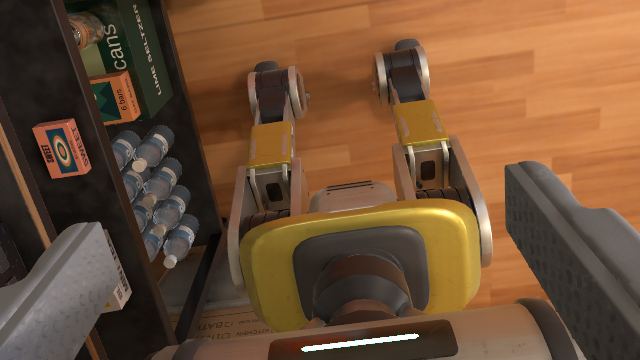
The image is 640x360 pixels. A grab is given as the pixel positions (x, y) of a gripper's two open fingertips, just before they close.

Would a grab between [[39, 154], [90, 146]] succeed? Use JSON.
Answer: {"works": true}

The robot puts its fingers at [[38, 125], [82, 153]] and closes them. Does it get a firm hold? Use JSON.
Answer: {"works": false, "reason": "finger_hits_object"}

